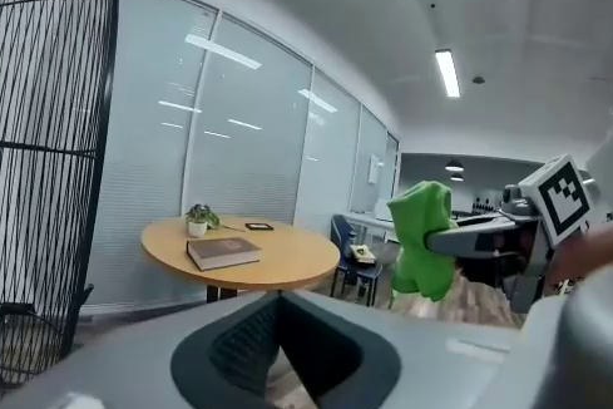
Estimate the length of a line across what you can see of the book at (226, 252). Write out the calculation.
Actual size ≈ 22.9 cm
Edge pixels: (191, 256), (260, 250)
Apparent size = √((260 - 191)² + (256 - 250)²) = 69 px
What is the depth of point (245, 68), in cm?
135.6
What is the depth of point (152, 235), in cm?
72.1
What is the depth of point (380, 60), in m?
2.488
